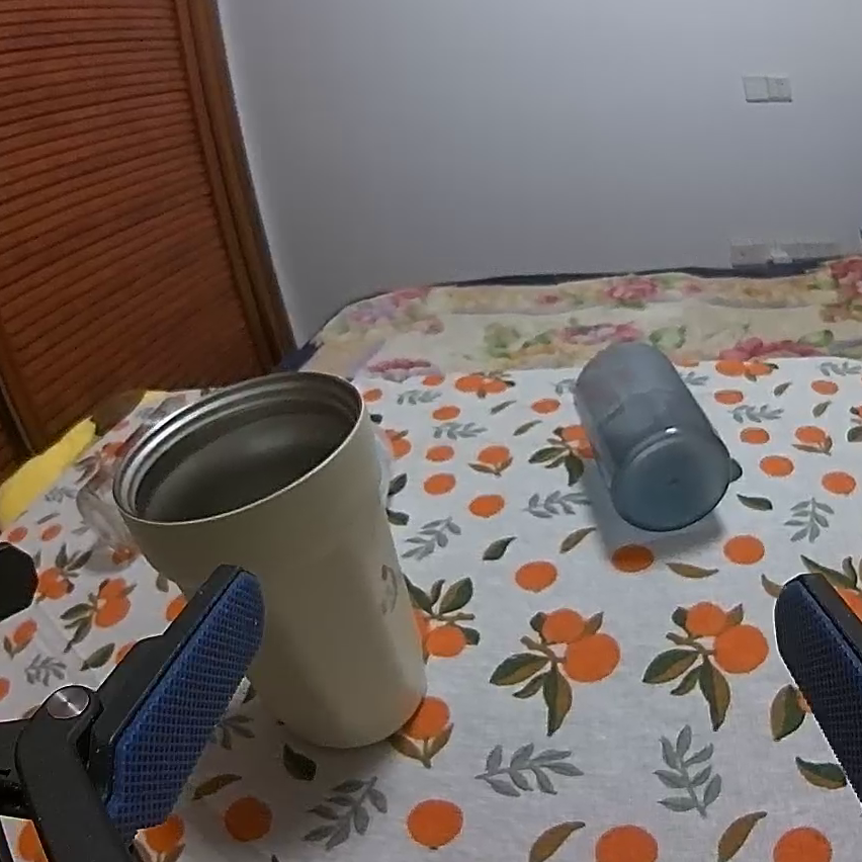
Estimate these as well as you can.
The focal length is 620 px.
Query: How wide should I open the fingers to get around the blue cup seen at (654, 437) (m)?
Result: roughly 0.061 metres
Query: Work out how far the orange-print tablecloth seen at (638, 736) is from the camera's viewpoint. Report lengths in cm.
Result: roughly 21.2 centimetres
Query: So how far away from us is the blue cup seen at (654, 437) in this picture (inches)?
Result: roughly 11.5 inches
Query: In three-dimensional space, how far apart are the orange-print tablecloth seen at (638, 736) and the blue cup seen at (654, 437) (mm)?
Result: roughly 139 millimetres
